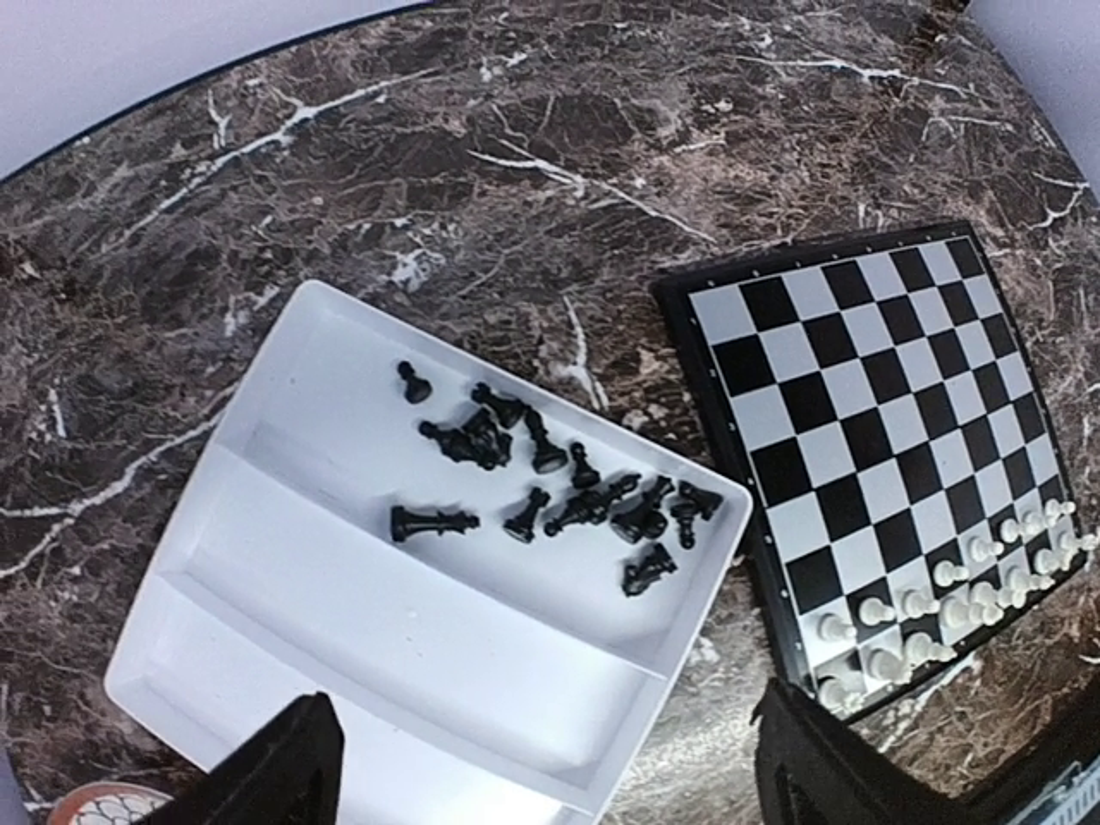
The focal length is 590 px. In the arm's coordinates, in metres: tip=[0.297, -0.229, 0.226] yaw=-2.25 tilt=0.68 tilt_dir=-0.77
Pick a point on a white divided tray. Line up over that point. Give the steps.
White divided tray: pixel (490, 669)
Going straight down, the gripper lands at: (519, 623)
Gap right in the picture ≈ -0.015 m
Gap up in the picture ≈ -0.024 m
Picture right, in the arm's axes = (cos(yaw), sin(yaw)) = (cos(-2.25), sin(-2.25)) = (-0.628, -0.778)
Picture up, in the arm's axes = (-sin(yaw), cos(yaw)) = (0.778, -0.628)
Move = gap right · picture right + gap up · picture up = -0.015 · (-0.628, -0.778) + (-0.024) · (0.778, -0.628) = (-0.009, 0.027) m
New position = tip + move = (0.297, -0.229) + (-0.009, 0.027) = (0.288, -0.202) m
Distance to move = √((-0.009)² + 0.027²) = 0.028 m
Lined up before the move (within 0.02 m)? 0.028 ≥ 0.02, so no
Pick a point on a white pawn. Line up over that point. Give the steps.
White pawn: pixel (877, 611)
Going straight down, the gripper lands at: (519, 623)
Gap right in the picture ≈ 0.202 m
Gap up in the picture ≈ -0.008 m (as if seen from straight overhead; perspective puts the point's pixel above the landing spot)
Picture right, in the arm's axes = (cos(yaw), sin(yaw)) = (cos(-2.25), sin(-2.25)) = (-0.628, -0.778)
Picture up, in the arm's axes = (-sin(yaw), cos(yaw)) = (0.778, -0.628)
Move = gap right · picture right + gap up · picture up = 0.202 · (-0.628, -0.778) + (-0.008) · (0.778, -0.628) = (-0.133, -0.152) m
New position = tip + move = (0.297, -0.229) + (-0.133, -0.152) = (0.164, -0.381) m
Distance to move = √((-0.133)² + (-0.152)²) = 0.202 m
Lined up before the move (within 0.02 m)? 0.202 ≥ 0.02, so no
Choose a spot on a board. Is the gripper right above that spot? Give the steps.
Board: pixel (861, 377)
Going straight down, the gripper lands at: (519, 623)
Gap right in the picture ≈ 0.208 m
Gap up in the picture ≈ 0.131 m
Picture right, in the arm's axes = (cos(yaw), sin(yaw)) = (cos(-2.25), sin(-2.25)) = (-0.628, -0.778)
Picture up, in the arm's axes = (-sin(yaw), cos(yaw)) = (0.778, -0.628)
Move = gap right · picture right + gap up · picture up = 0.208 · (-0.628, -0.778) + 0.131 · (0.778, -0.628) = (-0.029, -0.244) m
New position = tip + move = (0.297, -0.229) + (-0.029, -0.244) = (0.268, -0.473) m
Distance to move = √((-0.029)² + (-0.244)²) = 0.246 m
Lined up (within 0.02 m)? 0.246 ≥ 0.02, so no
